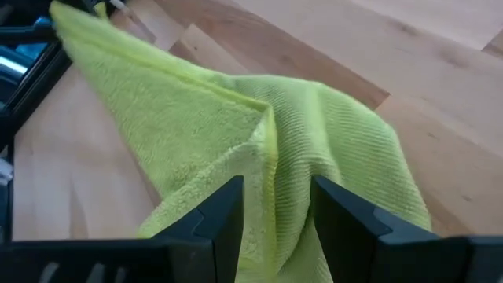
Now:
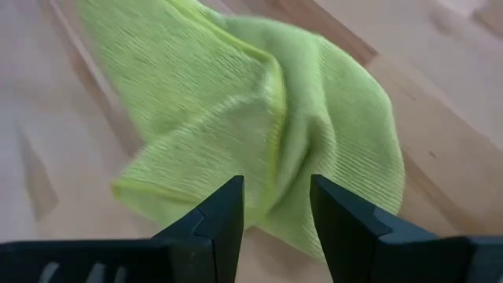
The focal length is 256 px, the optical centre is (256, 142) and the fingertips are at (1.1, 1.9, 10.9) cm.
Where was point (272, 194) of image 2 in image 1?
[279, 250]
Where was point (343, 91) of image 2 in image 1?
[346, 131]
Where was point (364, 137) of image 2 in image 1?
[372, 174]
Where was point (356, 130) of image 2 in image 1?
[363, 168]
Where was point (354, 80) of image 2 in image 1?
[356, 119]
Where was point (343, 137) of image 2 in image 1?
[350, 177]
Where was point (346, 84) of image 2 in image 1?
[348, 124]
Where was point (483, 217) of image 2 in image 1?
out of view
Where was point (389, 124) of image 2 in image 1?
[398, 158]
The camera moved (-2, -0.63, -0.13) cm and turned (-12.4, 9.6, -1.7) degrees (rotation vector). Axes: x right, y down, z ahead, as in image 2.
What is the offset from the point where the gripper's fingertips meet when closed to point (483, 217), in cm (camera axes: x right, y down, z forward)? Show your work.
Same point in image 1: out of view, so can't triangulate
Depth by eye: about 12.6 cm
Right of the camera: about 11.4 cm
Down from the camera: about 3.8 cm
Offset = (right, down, depth) - fingertips = (11.4, 3.8, 12.6) - (1.1, 1.9, 10.9) = (10.3, 1.9, 1.7) cm
Is that point where the fingertips would close? no
